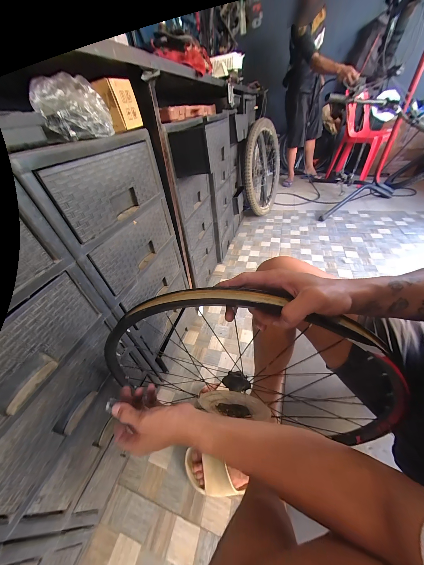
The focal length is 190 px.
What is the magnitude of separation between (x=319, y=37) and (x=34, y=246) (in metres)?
2.663

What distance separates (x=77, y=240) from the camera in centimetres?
35.9

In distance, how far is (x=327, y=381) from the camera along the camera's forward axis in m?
0.646

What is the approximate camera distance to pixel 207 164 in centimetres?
62.0

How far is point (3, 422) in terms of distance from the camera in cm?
28.7

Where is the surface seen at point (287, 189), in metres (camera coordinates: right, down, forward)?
(0.924, -1.151, 2.348)

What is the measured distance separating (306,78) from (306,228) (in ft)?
4.701

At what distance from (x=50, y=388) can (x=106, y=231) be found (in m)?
0.320

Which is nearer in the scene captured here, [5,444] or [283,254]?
[5,444]

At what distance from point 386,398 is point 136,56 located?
80.2 centimetres

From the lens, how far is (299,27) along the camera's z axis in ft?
4.438

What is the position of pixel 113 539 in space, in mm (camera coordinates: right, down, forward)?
(-254, 662, 491)

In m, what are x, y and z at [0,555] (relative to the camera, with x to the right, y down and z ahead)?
(-0.339, 0.437, 0.305)

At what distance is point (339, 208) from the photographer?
1.703 m

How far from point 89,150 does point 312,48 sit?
239.4cm

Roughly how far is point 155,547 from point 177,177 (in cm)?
106.1

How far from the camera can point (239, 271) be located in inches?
47.65

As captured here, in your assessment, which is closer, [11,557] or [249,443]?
[249,443]

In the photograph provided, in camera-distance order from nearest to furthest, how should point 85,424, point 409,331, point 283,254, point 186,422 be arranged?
point 186,422, point 409,331, point 85,424, point 283,254

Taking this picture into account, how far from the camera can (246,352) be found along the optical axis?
0.814 meters

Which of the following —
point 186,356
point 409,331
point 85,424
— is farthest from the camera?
point 186,356

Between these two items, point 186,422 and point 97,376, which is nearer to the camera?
point 186,422

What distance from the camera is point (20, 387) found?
1.036 feet
